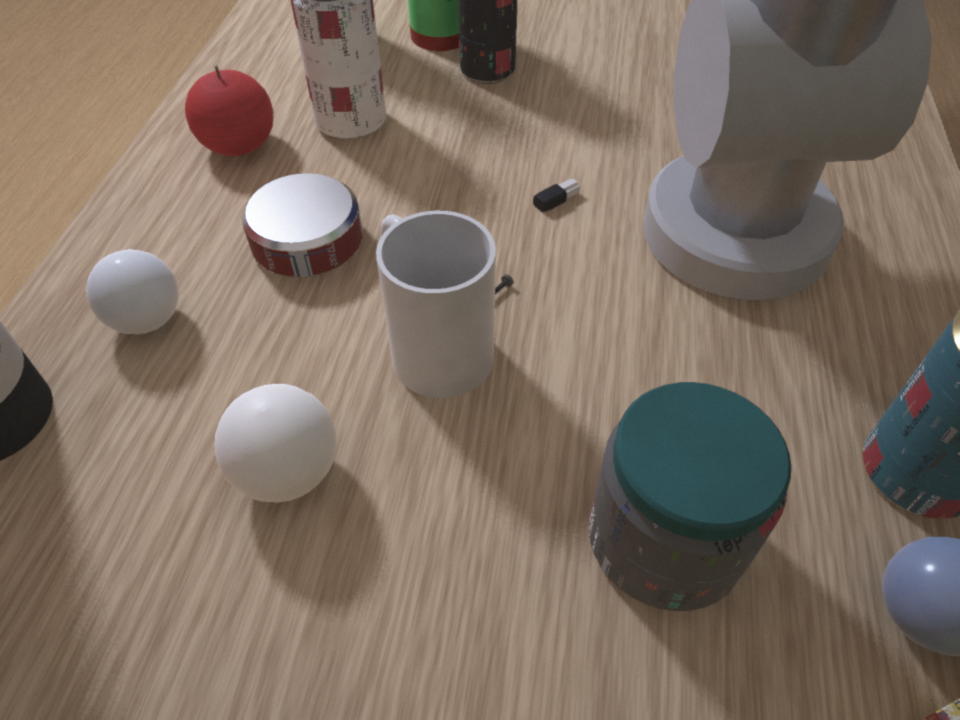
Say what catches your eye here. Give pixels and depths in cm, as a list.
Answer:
- jar [687,494]: 34.0 cm
- ball [275,443]: 39.9 cm

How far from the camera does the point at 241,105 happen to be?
0.606 m

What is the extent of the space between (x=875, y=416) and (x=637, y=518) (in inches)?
8.75

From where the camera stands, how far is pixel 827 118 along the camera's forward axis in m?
0.444

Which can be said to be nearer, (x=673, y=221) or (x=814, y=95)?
(x=814, y=95)

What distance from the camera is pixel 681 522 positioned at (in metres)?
0.333

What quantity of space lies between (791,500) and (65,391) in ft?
1.508

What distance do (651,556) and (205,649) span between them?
0.762ft

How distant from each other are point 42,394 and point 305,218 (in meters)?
0.206

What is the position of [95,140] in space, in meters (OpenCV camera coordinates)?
(-1.000, -0.571, 1.976)

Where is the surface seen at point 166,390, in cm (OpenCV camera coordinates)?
(-20.5, 2.0, 49.6)

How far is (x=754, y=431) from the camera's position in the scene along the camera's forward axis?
0.361m

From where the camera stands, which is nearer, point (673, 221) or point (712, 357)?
point (712, 357)

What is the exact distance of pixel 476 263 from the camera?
18.65 inches

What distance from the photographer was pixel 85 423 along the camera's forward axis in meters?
0.480

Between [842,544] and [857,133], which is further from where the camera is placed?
[857,133]

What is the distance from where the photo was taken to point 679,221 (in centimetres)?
54.4

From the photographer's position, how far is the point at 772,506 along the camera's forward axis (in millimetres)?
337
